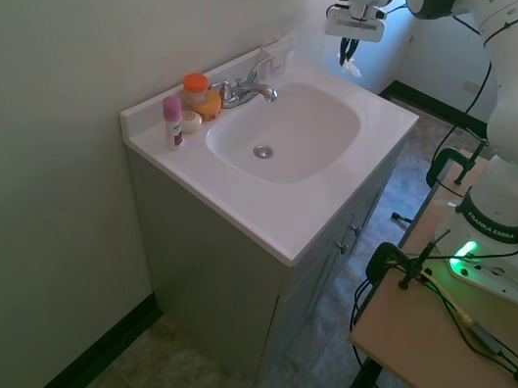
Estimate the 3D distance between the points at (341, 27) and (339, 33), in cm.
1.9
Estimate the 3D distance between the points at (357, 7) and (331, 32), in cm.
11.1
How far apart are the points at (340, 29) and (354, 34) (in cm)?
5.4
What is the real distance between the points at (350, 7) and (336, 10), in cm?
4.4
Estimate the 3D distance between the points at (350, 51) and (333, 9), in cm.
15.3
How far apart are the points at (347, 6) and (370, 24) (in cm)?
9.9
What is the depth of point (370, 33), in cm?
125.2
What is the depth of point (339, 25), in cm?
122.5
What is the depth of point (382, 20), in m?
1.219
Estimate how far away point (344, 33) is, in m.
1.241
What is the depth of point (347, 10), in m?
1.202
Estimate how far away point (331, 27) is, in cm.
122.5
